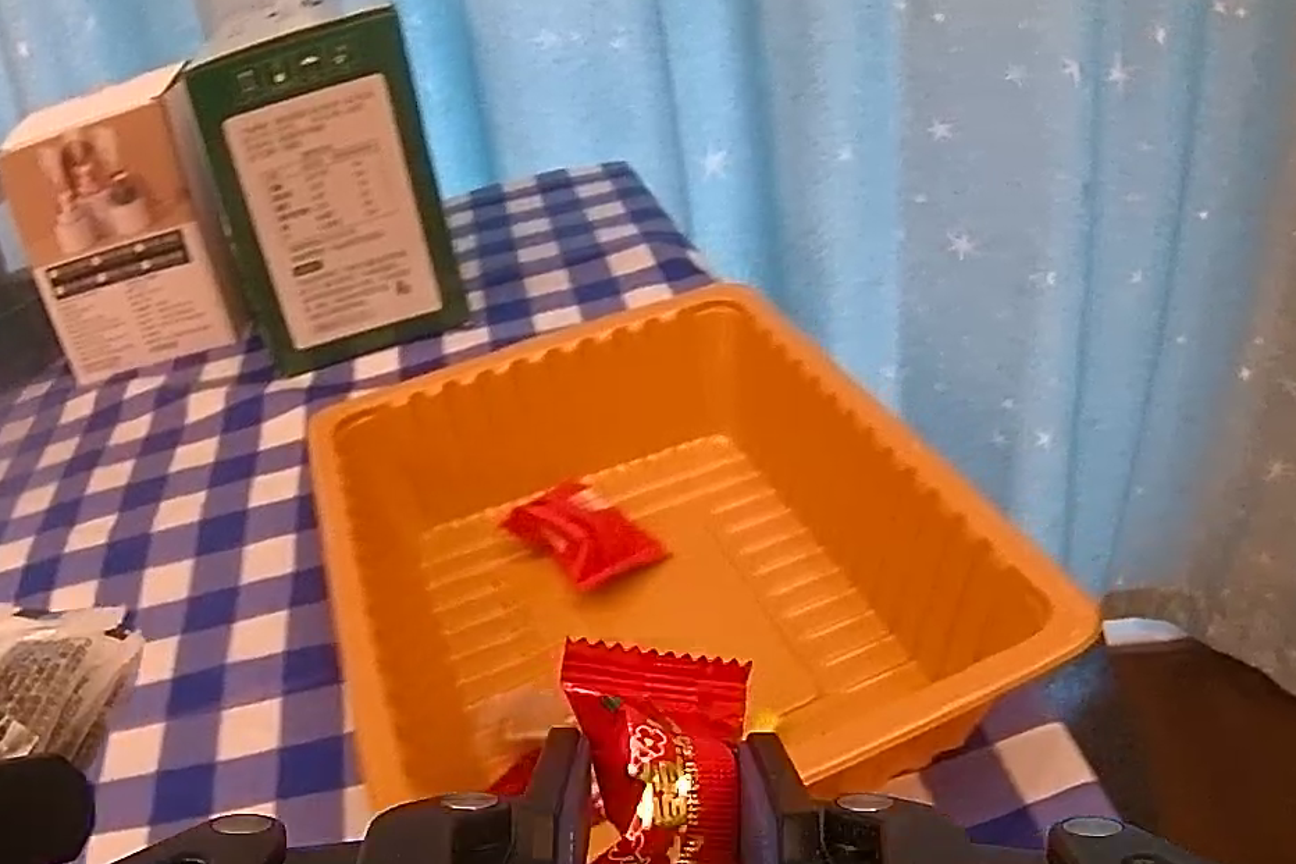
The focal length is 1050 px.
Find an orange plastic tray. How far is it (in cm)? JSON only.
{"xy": [839, 558], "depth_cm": 41.6}
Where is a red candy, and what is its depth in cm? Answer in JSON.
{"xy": [591, 540], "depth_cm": 42.2}
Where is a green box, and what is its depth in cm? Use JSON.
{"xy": [298, 106], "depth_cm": 52.3}
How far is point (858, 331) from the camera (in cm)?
98.1
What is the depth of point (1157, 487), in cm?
113.2
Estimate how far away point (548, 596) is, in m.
0.43
